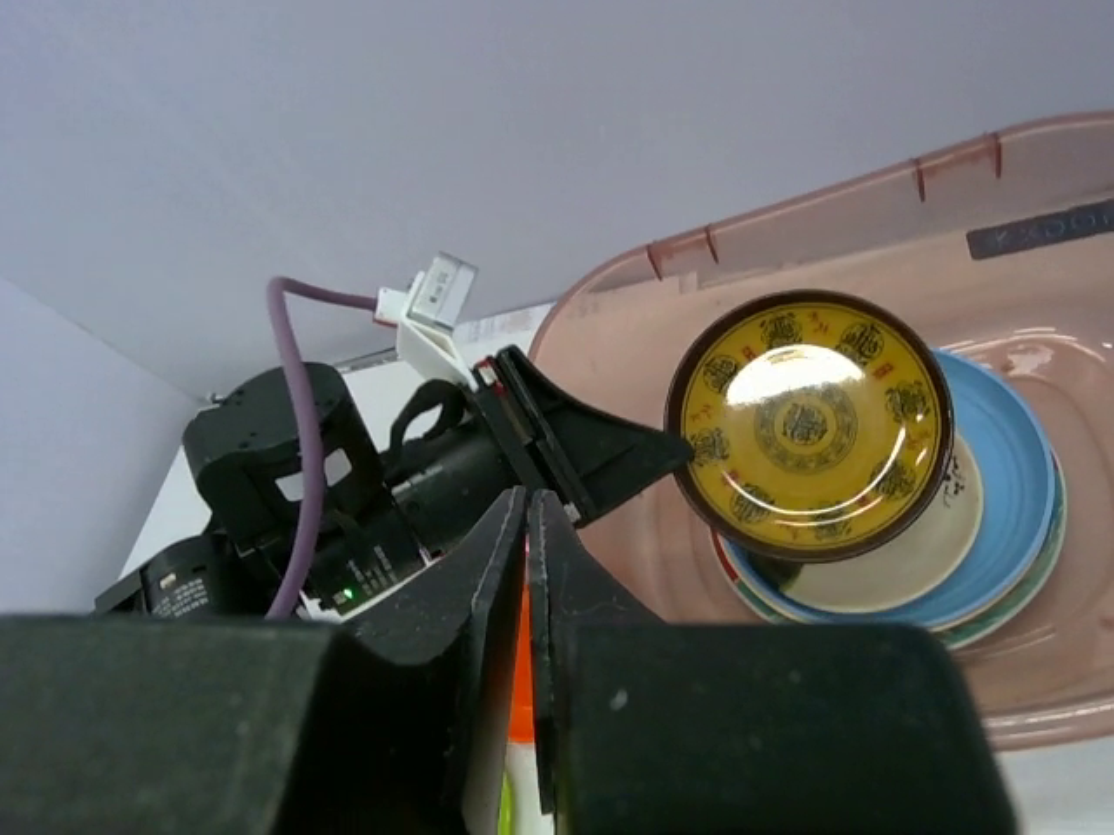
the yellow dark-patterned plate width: 12.7 cm.
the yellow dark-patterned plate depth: 36.0 cm.
